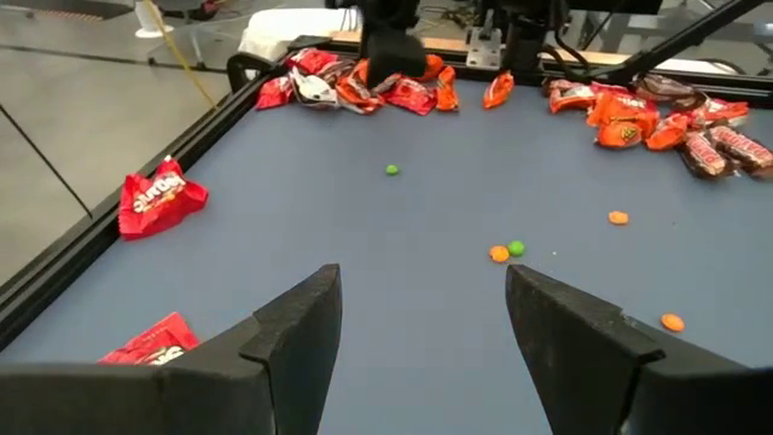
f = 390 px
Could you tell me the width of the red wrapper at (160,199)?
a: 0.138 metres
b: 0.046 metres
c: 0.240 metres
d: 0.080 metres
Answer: b: 0.046 metres
